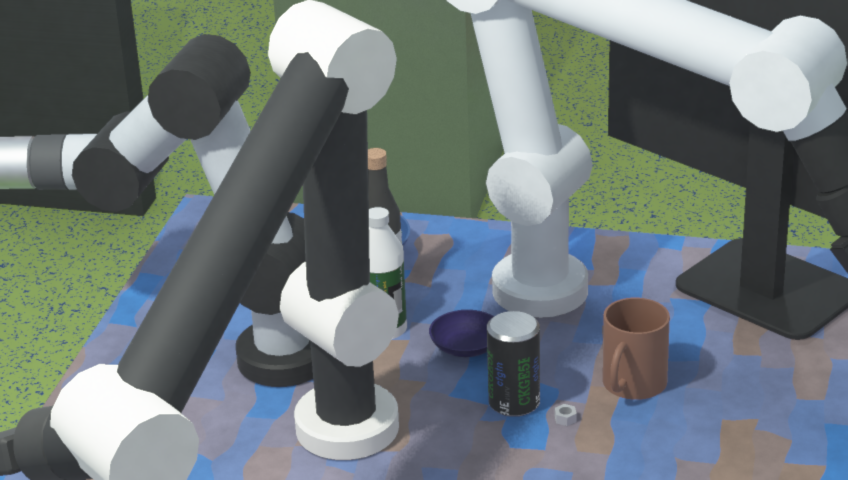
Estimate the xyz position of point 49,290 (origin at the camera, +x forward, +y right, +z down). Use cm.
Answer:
(392.9, -80.2, 10.8)

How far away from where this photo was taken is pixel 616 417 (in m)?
2.32

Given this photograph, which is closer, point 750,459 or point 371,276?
point 750,459

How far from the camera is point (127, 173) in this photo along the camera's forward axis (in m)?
2.36

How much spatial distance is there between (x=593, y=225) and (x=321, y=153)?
2.06m

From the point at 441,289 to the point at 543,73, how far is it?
36.9 centimetres

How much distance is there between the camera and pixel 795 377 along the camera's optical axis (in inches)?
93.62

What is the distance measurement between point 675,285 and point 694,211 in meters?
1.56

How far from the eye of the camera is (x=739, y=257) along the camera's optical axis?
2615mm

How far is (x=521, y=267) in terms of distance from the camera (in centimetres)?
251.6

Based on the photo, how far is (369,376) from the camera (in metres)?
2.25

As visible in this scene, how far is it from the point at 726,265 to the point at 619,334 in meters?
0.35

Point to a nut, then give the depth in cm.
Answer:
(565, 415), 230.3 cm

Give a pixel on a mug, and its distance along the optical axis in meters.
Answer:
(635, 348), 2.308 meters

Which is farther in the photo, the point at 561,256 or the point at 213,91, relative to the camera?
the point at 561,256

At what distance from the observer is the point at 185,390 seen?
5.793 ft

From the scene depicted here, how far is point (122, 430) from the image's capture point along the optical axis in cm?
167.9

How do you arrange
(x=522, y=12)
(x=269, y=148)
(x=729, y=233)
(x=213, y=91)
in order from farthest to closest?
(x=729, y=233) → (x=522, y=12) → (x=213, y=91) → (x=269, y=148)

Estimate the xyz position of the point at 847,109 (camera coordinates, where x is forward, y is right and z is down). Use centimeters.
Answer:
(233.2, 53.8, -16.6)
